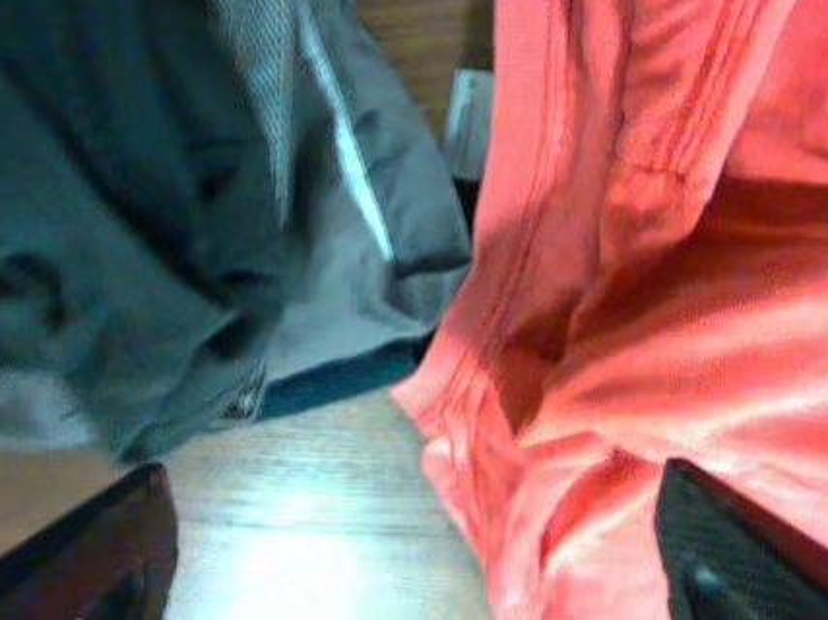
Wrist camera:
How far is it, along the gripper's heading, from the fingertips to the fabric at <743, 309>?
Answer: 6.4 cm
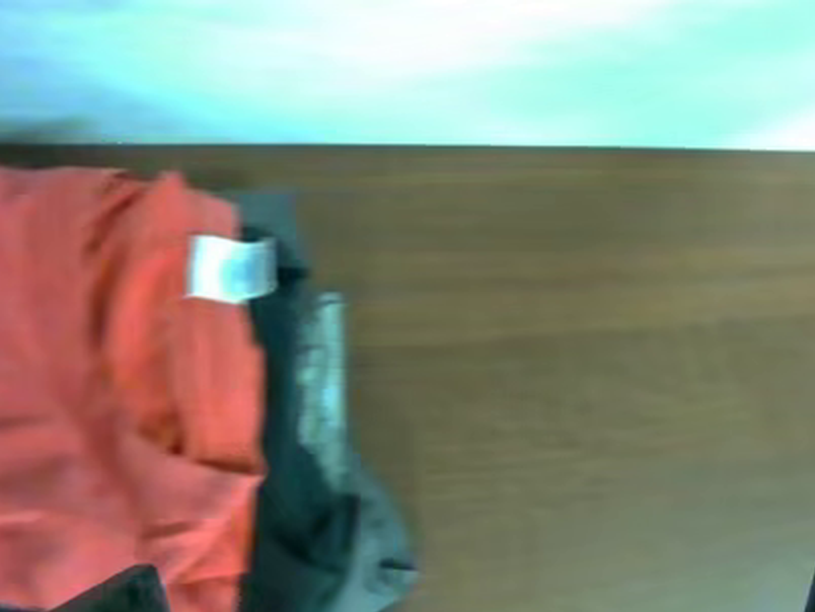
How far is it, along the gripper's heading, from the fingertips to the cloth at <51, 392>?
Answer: 17.5 cm
